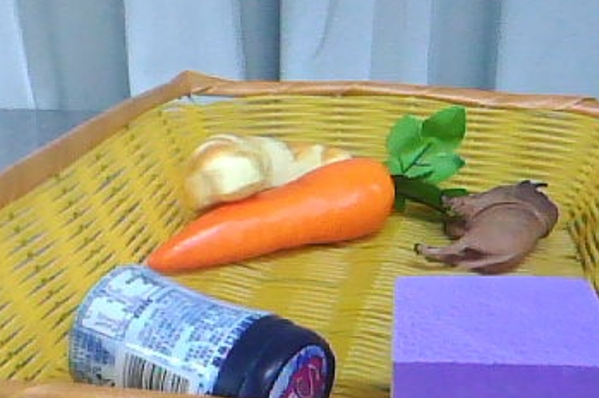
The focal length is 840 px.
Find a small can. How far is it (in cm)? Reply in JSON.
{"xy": [145, 331], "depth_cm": 26.8}
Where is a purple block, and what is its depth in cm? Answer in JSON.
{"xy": [512, 352], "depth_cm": 22.3}
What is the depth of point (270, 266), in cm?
42.4
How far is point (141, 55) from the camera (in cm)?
74.9
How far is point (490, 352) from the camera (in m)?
0.223
